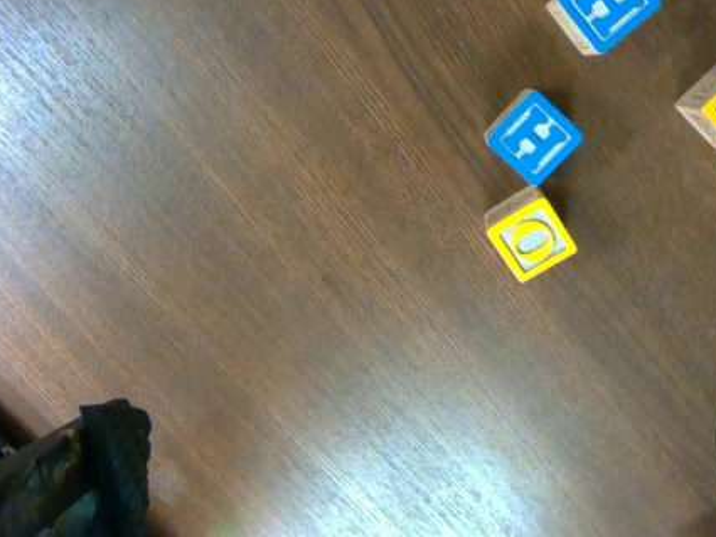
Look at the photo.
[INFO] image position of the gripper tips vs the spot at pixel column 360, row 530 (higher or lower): Higher.
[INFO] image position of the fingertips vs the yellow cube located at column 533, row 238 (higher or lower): Lower.
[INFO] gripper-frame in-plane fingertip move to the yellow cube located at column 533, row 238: 2.1in right, 1.5in down.
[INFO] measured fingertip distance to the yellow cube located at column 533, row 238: 6.4in.
